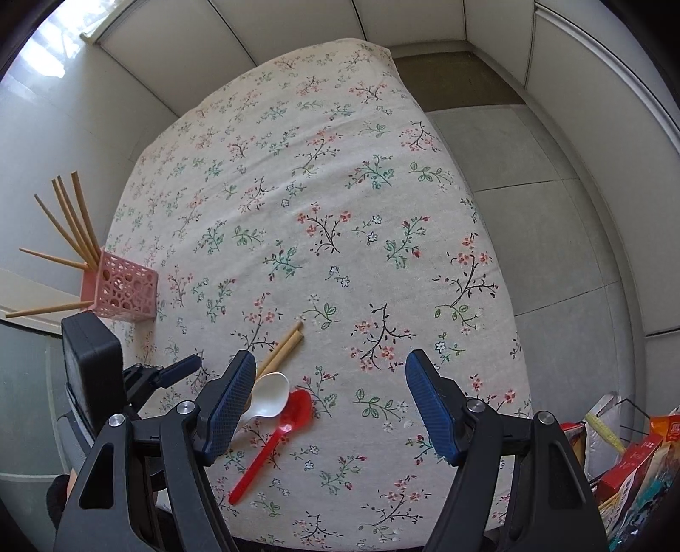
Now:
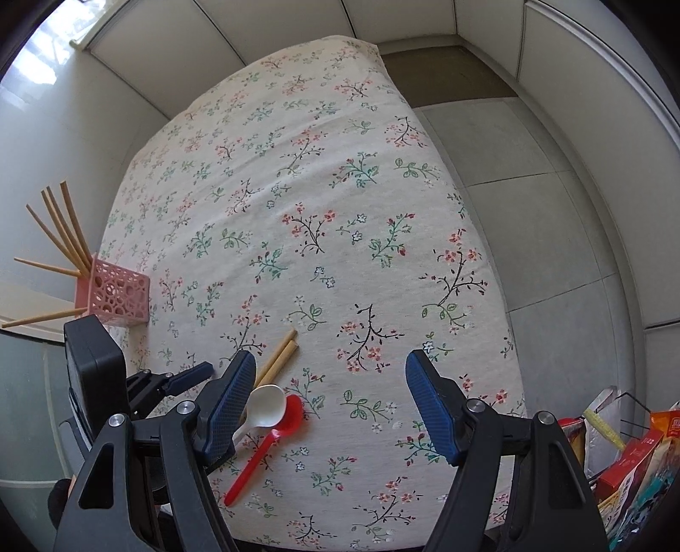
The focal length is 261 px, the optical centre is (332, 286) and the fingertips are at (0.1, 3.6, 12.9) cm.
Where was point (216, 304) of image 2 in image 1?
[227, 301]
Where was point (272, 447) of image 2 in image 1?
[281, 446]
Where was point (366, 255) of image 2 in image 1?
[381, 256]
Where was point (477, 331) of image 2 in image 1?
[487, 333]
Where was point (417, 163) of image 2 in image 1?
[431, 167]
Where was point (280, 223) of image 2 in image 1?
[295, 222]
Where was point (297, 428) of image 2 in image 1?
[307, 427]
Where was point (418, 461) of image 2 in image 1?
[428, 460]
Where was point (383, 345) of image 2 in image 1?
[396, 344]
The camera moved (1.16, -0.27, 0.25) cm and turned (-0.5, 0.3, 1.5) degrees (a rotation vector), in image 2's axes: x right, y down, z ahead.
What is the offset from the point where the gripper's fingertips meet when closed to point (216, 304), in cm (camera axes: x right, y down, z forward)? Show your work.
Match in image 1: (227, 301)
Lens distortion: too large to triangulate
Estimated depth ≈ 26.3 cm
Right of the camera ≈ -12.6 cm
Down from the camera ≈ 1.9 cm
Offset = (right, down, depth) - fingertips = (-12.6, 1.9, 26.3) - (0.1, 3.6, 12.9) = (-12.7, -1.7, 13.4) cm
Would the fingertips close on that exact spot? no
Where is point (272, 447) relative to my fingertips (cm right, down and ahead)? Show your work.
Match in image 1: (281, 446)
Lens distortion: too large to triangulate
Estimated depth ≈ 21.1 cm
Right of the camera ≈ -5.7 cm
Down from the camera ≈ 15.4 cm
Offset = (right, down, depth) - fingertips = (-5.7, 15.4, 21.1) - (0.1, 3.6, 12.9) = (-5.8, 11.8, 8.2) cm
Would the fingertips close on that exact spot? no
